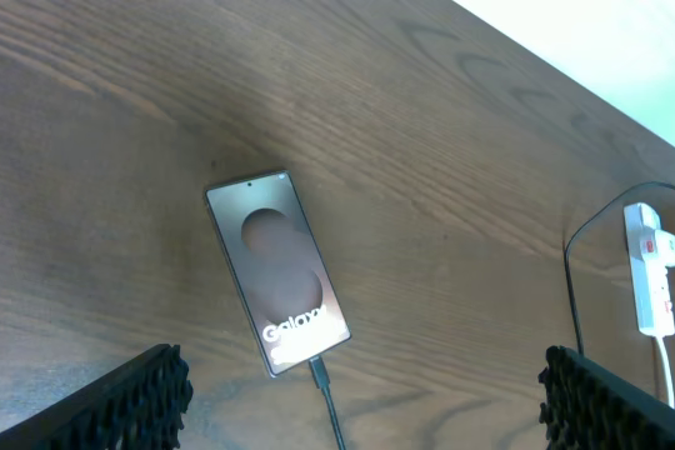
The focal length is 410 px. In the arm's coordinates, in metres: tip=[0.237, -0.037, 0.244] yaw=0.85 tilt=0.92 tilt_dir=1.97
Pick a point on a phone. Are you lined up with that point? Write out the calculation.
Phone: pixel (284, 283)
Where the gripper would land if it went straight down: (203, 369)
Error right in the picture ~ 0.053 m
Error up in the picture ~ 0.070 m
Picture right, in the arm's axes = (cos(yaw), sin(yaw)) = (cos(0.85), sin(0.85)) = (0.660, 0.751)
Picture up, in the arm's axes = (-sin(yaw), cos(yaw)) = (-0.751, 0.660)
Move = error right * picture right + error up * picture up = 0.053 * (0.660, 0.751) + 0.070 * (-0.751, 0.660) = (-0.018, 0.086) m
Target = tip + move = (0.237, -0.037) + (-0.018, 0.086) = (0.219, 0.049) m
Distance to move = sqrt((-0.018)**2 + 0.086**2) = 0.088 m
Lined up (within 0.02 m)? 0.088 >= 0.02, so no
